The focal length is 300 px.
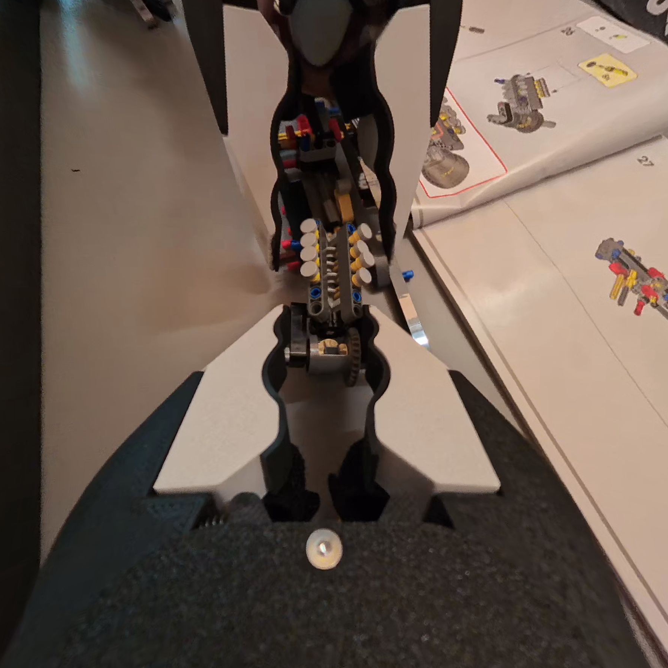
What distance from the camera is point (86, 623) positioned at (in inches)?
1.61

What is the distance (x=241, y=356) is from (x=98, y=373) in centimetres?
12.9

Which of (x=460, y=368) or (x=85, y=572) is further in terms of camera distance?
(x=460, y=368)

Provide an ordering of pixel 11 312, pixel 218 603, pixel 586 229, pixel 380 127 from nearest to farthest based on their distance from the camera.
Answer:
pixel 218 603 < pixel 380 127 < pixel 11 312 < pixel 586 229

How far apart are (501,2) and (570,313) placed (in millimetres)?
268

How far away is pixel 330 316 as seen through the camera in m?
0.14

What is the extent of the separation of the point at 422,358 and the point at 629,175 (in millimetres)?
227

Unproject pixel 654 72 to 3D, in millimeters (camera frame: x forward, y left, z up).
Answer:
(196, -201, 165)

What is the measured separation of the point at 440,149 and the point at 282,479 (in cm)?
22.0

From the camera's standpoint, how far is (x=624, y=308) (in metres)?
0.18

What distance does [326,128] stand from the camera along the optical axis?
0.19 m

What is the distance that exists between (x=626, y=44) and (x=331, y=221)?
9.23 inches

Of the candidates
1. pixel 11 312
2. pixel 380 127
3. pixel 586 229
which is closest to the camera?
pixel 380 127

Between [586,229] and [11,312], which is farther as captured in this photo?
[586,229]

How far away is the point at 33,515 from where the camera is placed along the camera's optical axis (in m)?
0.15

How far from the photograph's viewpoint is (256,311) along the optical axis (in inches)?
7.21

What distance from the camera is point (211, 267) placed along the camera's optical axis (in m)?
0.19

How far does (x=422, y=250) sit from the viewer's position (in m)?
0.19

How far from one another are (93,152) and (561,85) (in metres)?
0.33

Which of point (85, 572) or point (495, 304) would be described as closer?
point (85, 572)

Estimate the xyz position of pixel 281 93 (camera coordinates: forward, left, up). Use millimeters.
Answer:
(125, 22, 99)

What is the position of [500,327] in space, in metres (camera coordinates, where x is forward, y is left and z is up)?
(0.177, -0.096, 0.004)

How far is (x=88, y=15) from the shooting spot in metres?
0.26
